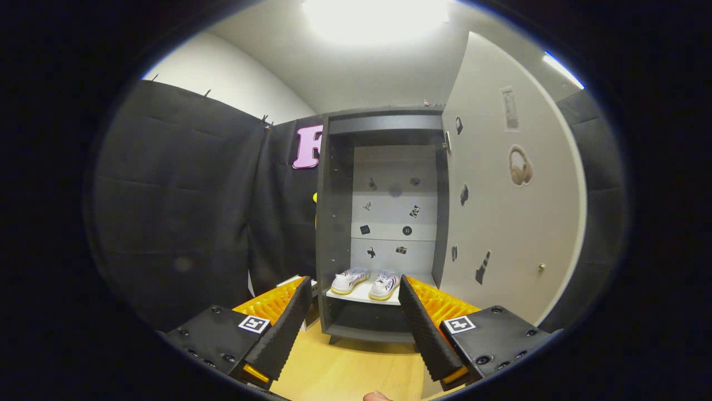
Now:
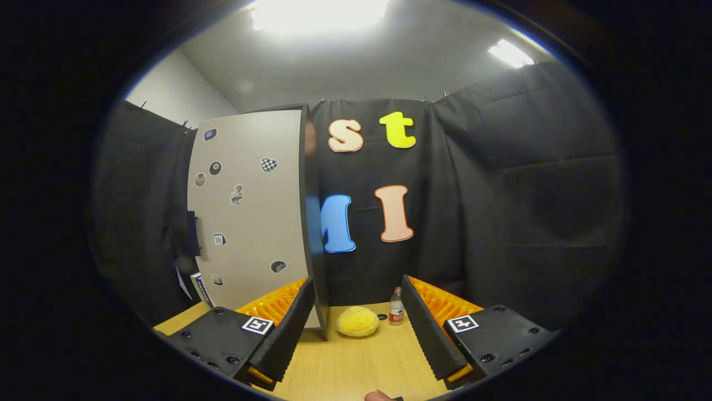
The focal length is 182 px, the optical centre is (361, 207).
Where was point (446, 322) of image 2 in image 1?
on the gripper
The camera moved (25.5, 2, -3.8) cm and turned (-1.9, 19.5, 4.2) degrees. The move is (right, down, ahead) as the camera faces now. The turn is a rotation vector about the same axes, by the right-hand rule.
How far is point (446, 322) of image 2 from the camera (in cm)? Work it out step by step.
Same point in image 1: it moves with the camera, so can't triangulate
Depth by eye ≈ 6.7 cm
